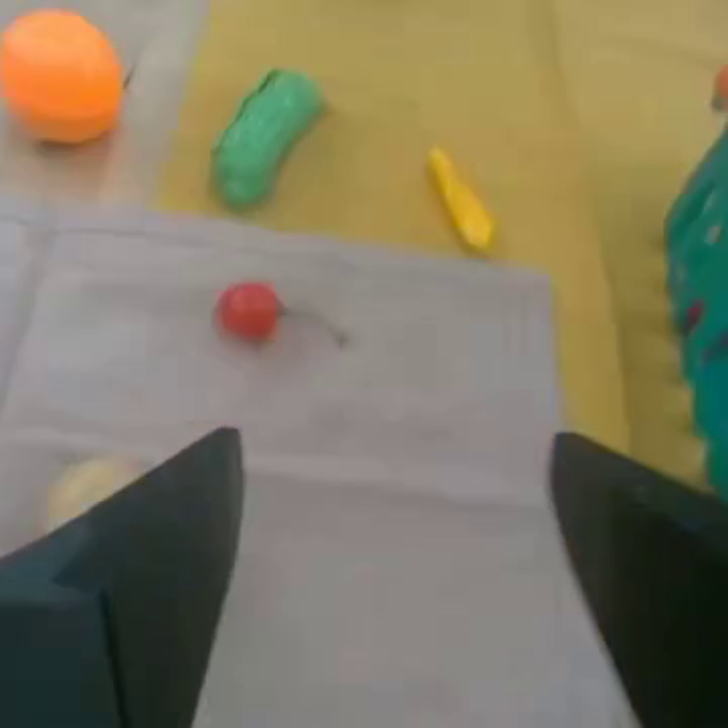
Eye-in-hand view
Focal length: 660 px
Question: Could you tell me how far to the left or right the red berry @ x=247, y=302 is from the fingers in meters?
Answer: 0.047 m to the left.

Question: does the tool need to go right to center on the orange ribbed toy pumpkin
Answer: No.

Question: how far till the fingertips are even with the red berry @ x=247, y=302
In meters, please.
Answer: About 0.161 m.

Question: Quick one: depth of the orange ribbed toy pumpkin in meters?
Answer: About 0.276 m.

